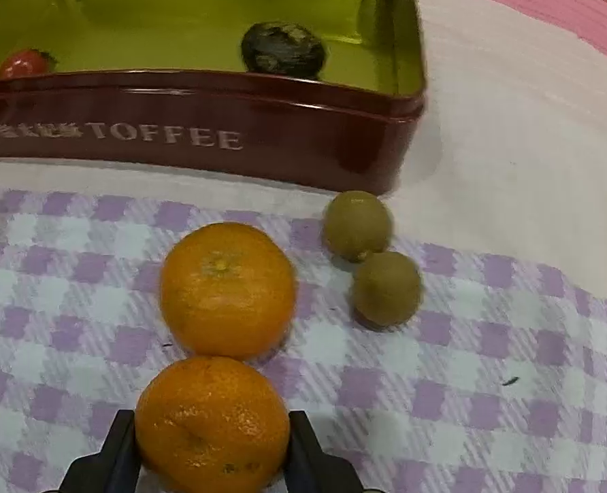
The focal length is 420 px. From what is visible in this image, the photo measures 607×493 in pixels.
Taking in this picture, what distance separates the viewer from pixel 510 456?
124mm

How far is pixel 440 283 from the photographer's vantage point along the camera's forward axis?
0.494 ft

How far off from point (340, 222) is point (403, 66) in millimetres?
92

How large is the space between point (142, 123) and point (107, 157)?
3.2 centimetres

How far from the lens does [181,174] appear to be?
0.163 m

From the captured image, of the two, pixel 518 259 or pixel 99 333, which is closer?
pixel 99 333

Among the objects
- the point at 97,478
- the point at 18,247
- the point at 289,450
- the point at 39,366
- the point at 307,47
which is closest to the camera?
the point at 97,478

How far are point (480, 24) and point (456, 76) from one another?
0.084 m

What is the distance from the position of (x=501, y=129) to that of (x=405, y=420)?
0.500ft

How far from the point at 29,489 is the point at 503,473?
16.7cm

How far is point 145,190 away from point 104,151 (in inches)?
1.05

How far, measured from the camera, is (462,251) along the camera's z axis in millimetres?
158

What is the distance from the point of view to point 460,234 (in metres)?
0.162

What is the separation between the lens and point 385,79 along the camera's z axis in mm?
201

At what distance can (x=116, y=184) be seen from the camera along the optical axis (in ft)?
0.521

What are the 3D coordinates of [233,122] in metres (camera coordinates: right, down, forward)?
(-0.022, -0.043, 0.139)

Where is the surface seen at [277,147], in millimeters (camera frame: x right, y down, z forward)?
(-8, -35, 148)

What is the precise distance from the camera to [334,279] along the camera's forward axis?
146 millimetres

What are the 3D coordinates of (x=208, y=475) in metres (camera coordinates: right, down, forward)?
(-0.021, 0.055, 0.088)

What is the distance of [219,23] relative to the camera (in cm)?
21.7

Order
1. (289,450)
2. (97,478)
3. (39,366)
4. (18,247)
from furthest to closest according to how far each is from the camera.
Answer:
(18,247) > (39,366) > (289,450) > (97,478)

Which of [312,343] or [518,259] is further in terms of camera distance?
[518,259]

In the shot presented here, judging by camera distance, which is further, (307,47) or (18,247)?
(307,47)
